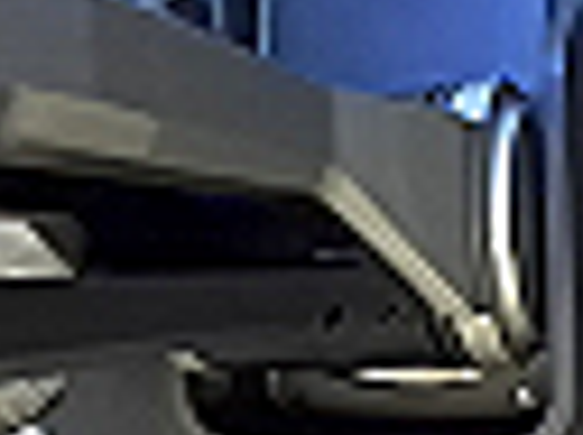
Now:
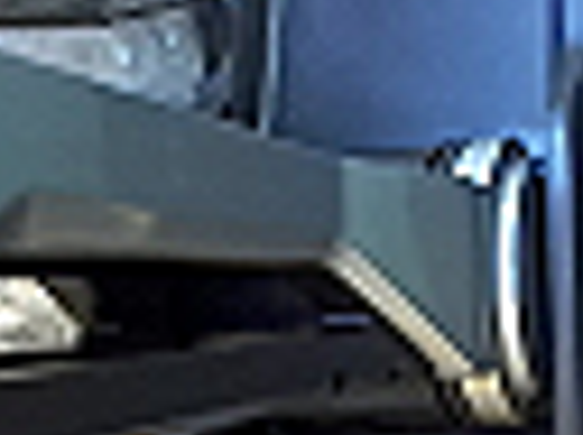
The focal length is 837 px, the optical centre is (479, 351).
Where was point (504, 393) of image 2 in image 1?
[505, 346]
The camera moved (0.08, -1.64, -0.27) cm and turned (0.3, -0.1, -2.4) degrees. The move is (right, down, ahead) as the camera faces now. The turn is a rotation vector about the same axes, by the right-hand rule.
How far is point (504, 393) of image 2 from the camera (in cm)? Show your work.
In image 1: (505, 346)
Lens distortion: small
With the camera's turn undone = (505, 346) rotated by (-0.3, 0.1, 2.4) degrees = (507, 352)
Shift in y = 352 - 393 = -41 px
Pixels from centre = 352 - 351 = 1 px
Depth = (focal length · move down - pixels from centre · move ahead) / shift = (837 · (-1.64) - 1 · (-0.27)) / (-41) = (-1372.68 - (-0.27)) / (-41) = -1372.41 / (-41) = 33.5 cm
